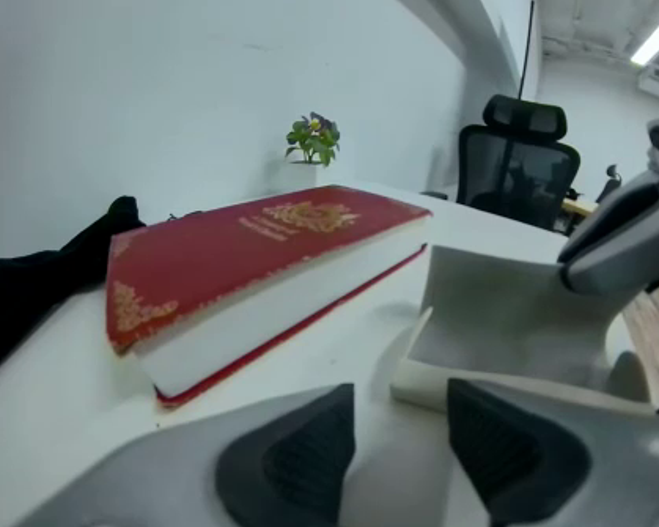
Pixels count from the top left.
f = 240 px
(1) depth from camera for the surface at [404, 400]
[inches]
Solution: Around 4.2 in.
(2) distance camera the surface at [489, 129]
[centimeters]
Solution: Approximately 73.4 cm.
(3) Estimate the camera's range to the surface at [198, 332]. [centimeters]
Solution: 11.2 cm, roughly.
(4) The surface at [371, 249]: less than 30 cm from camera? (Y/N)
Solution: Y
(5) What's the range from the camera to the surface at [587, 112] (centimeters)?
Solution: The surface at [587, 112] sits about 182.5 cm away.
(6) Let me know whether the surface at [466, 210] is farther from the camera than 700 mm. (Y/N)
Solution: N
